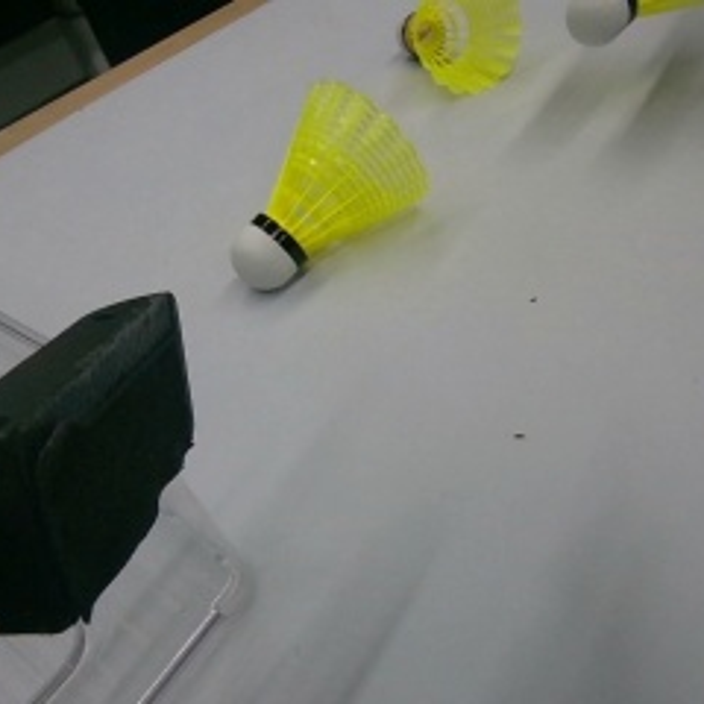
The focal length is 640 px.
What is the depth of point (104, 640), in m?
0.17
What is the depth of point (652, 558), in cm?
16.1
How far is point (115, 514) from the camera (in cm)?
7.6
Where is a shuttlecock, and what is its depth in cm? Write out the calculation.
Position in the image: (459, 33)
Opposite edges: (406, 46), (517, 46)
Span in pixels = 517 − 406 = 111 px
True span ≈ 6.4 cm
Distance = focal length × true span ÷ span in pixels = 640 × 6.4 ÷ 111 = 36.9 cm
